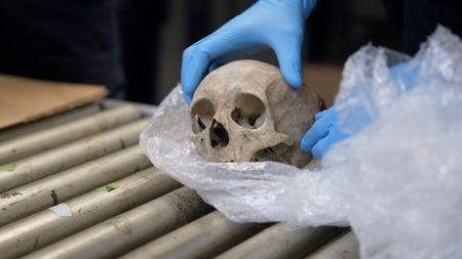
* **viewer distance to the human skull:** 1.5m
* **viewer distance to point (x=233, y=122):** 1.4m
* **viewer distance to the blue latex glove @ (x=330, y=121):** 1.4m
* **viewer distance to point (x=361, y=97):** 1.3m
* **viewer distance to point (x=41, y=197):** 1.4m
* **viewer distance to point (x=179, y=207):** 1.4m
